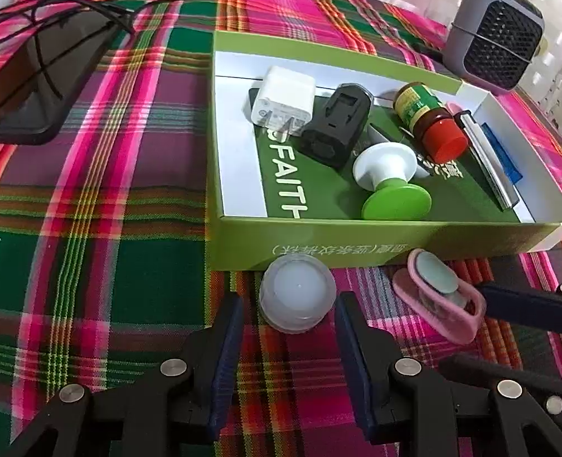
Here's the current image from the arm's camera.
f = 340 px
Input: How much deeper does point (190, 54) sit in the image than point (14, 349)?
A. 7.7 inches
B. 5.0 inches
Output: B
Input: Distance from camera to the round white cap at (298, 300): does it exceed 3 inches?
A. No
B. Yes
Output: B
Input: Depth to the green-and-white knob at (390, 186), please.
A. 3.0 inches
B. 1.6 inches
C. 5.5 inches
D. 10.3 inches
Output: C
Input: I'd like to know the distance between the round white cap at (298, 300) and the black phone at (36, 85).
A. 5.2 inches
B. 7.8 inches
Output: B
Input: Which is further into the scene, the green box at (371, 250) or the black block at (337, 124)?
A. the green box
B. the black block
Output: B
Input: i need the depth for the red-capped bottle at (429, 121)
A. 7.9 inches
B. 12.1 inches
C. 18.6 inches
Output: A
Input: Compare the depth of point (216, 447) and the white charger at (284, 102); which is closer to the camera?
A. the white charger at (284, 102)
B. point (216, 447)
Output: B
